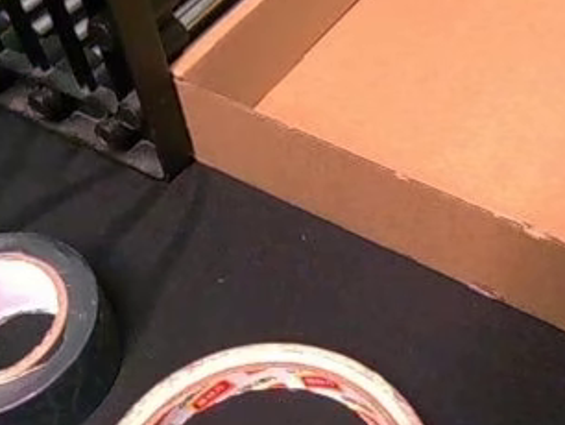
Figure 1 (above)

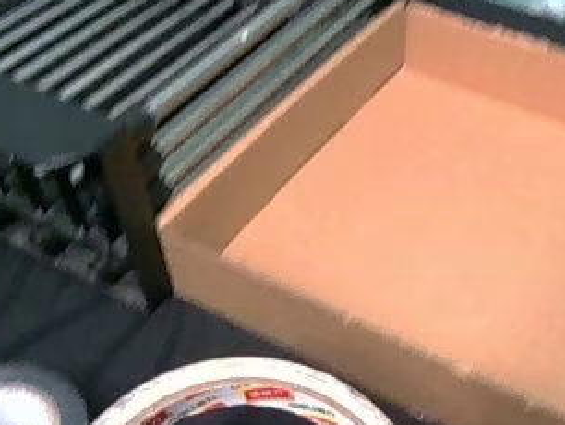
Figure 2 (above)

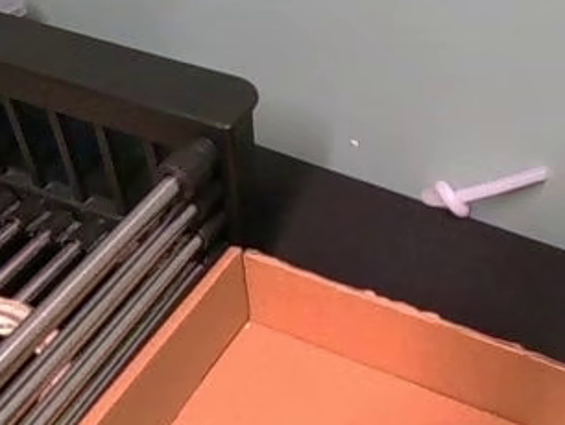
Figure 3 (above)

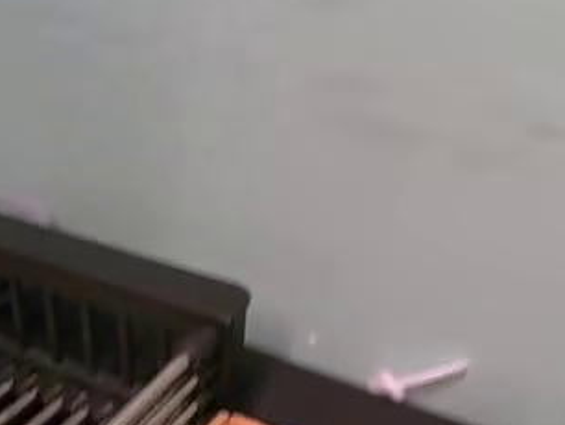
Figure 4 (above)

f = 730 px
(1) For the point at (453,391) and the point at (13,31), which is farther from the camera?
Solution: point at (13,31)
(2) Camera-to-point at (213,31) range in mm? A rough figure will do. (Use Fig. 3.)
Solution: 387
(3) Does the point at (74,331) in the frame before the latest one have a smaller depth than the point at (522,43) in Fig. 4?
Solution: Yes
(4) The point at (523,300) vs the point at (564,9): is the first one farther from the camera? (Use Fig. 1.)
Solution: No
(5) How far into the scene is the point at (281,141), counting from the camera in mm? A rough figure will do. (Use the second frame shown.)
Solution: 338
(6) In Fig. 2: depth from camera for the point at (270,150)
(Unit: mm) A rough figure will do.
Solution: 330
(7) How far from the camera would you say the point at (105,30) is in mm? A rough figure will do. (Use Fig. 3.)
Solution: 430
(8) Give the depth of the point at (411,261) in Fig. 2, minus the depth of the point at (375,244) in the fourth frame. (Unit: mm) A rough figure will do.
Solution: -105
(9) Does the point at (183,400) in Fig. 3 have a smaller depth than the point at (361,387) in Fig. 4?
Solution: Yes
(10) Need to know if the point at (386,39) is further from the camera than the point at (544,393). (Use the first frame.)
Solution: Yes
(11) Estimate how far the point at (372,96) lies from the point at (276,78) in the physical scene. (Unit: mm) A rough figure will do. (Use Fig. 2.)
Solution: 83
